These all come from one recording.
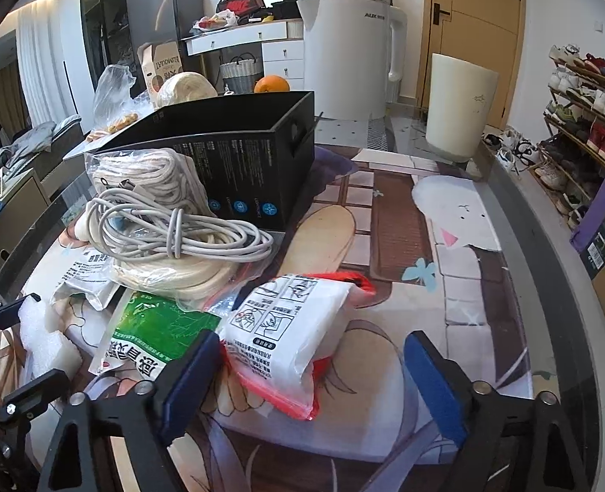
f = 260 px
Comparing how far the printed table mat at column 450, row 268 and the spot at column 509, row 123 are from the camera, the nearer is the printed table mat at column 450, row 268.
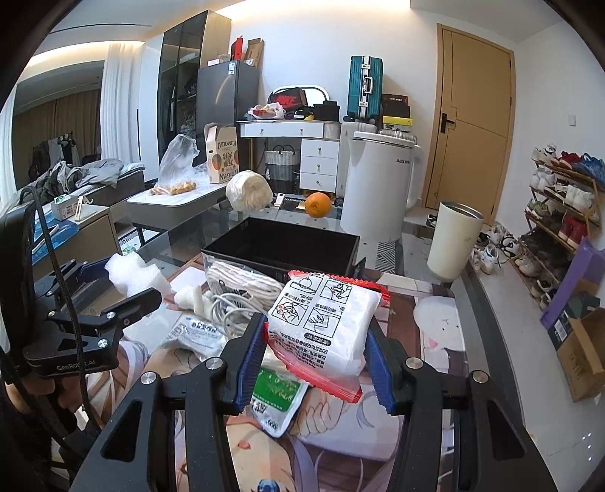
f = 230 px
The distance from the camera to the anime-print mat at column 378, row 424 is 16.5 cm.
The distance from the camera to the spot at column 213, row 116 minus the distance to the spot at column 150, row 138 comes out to -34.8 cm.
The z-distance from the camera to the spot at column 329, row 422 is 16.8 cm.
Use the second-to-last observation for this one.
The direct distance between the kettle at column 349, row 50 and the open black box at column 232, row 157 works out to 28.9 cm.
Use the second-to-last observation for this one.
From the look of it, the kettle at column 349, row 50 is 29.6 cm from the camera.
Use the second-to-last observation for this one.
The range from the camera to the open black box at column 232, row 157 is 15.4 cm.
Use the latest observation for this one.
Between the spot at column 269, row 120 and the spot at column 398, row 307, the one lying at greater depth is the spot at column 269, row 120.
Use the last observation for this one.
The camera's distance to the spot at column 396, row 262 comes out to 41.1 cm.
